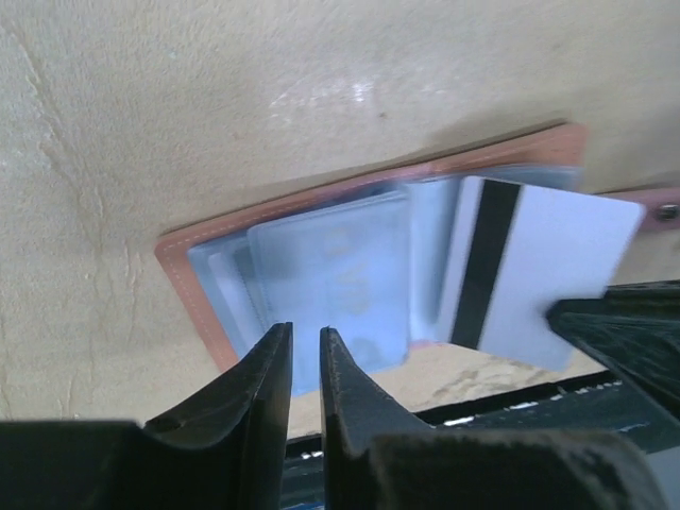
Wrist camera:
| Distance (the surface at 672,408, the surface at 222,214) | 0.17 m. |
| viewer distance to the surface at 175,389 | 0.21 m. |
| depth of the surface at 312,100 | 0.14 m. |
| additional distance the surface at 172,374 beyond the surface at 222,214 | 0.04 m. |
| estimated depth of the surface at 259,321 | 0.18 m. |
| the surface at 672,408 camera distance | 0.16 m. |
| distance camera to the surface at 601,218 | 0.15 m. |
| measured distance the surface at 259,321 to the surface at 601,218 | 0.12 m. |
